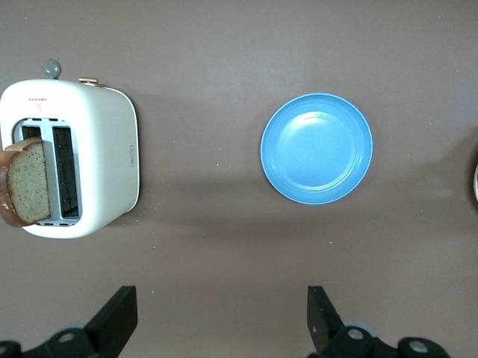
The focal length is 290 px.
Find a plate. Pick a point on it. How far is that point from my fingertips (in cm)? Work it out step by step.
Where the fingertips would meet: at (223, 291), depth ≈ 16.4 cm
Plate: at (316, 145), depth ≈ 52.9 cm
Ahead = object depth − fingertip depth = 52.9 − 16.4 = 36.5 cm
Right of the fingertips ≈ 14.7 cm
Down from the fingertips ≈ -13.0 cm
Distance = √(ahead² + right² + down²) = √(36.5² + 14.7² + (-13.0)²) = 41.4 cm
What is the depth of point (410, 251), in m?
0.574
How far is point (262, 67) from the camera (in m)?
0.513
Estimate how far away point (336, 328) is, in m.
0.113
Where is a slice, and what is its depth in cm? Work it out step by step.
Position in the image: (24, 188)
Opposite edges: (18, 142), (26, 225)
Size in pixels = √((26 − 18)² + (225 − 142)²) = 83 px
True size ≈ 10.5 cm
Distance = focal length × true size ÷ size in pixels = 290 × 10.5 ÷ 83 = 36.7 cm
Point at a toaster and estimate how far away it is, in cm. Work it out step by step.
Position in the image: (85, 122)
Opposite edges: (64, 80), (77, 236)
Size in pixels = √((77 − 64)² + (236 − 80)²) = 157 px
True size ≈ 21.4 cm
Distance = focal length × true size ÷ size in pixels = 290 × 21.4 ÷ 157 = 39.5 cm
